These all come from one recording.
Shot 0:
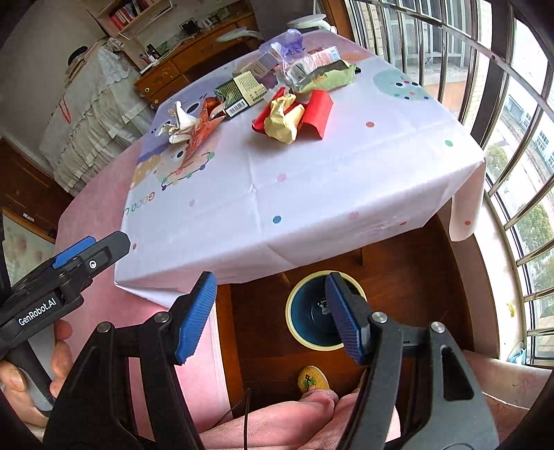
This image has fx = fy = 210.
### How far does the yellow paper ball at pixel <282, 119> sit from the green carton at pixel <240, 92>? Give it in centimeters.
20.9 centimeters

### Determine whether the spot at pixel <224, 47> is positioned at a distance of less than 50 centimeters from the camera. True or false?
False

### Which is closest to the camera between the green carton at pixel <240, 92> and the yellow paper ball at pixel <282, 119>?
The yellow paper ball

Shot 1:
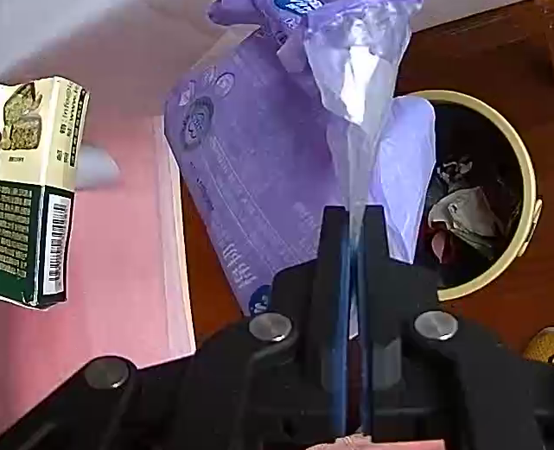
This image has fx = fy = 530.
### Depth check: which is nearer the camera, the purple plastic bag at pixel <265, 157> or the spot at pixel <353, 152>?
The spot at pixel <353, 152>

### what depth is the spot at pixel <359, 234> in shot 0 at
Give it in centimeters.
27.6 centimeters

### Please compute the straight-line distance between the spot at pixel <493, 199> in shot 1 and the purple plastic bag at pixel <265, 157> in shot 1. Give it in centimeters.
57.0 centimeters

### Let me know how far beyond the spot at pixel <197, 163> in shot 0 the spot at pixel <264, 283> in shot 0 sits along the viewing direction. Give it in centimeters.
57.0 centimeters

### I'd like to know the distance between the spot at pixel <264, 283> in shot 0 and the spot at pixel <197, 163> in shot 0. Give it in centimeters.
70.4 centimeters

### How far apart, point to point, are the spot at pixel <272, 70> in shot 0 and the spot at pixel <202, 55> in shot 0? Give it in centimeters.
115.9 centimeters

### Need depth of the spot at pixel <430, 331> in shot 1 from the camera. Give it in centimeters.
8.1 centimeters

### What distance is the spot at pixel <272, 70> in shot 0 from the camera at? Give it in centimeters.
36.0 centimeters

